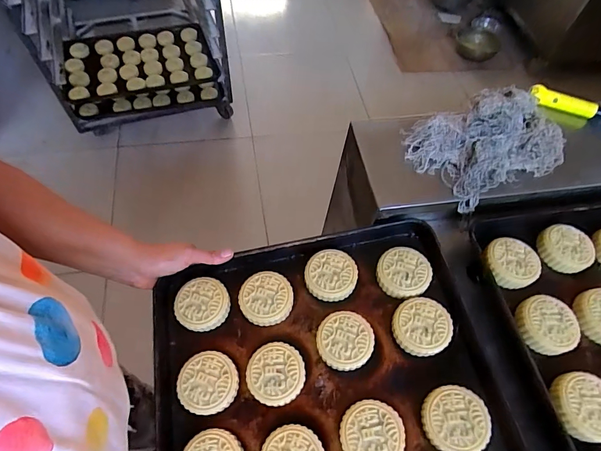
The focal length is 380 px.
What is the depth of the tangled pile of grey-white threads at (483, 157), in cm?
58.1
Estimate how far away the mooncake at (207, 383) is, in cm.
45.8
